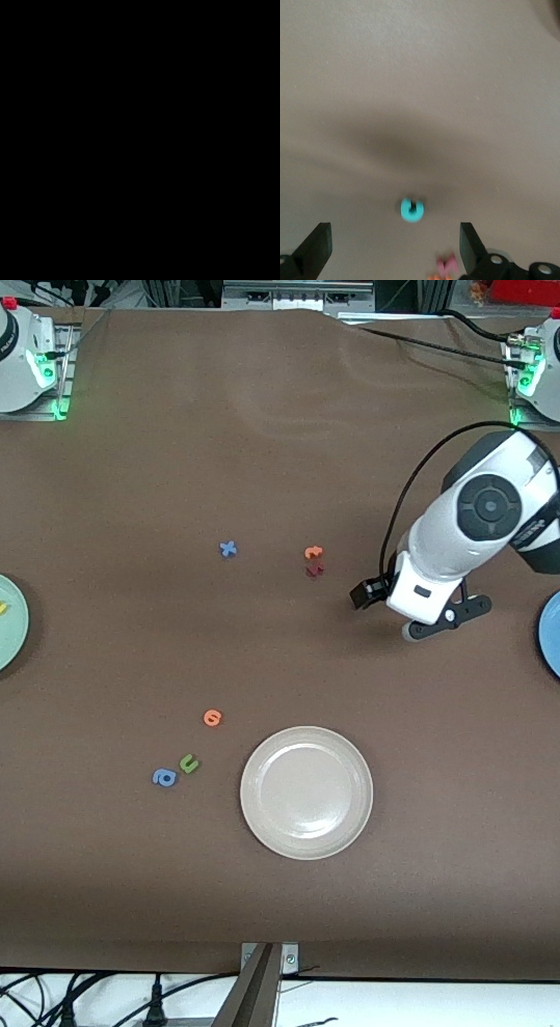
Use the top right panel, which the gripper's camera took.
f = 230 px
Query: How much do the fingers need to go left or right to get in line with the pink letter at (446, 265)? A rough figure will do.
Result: 5 cm to the right
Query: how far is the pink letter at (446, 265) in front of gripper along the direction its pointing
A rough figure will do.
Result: approx. 10 cm
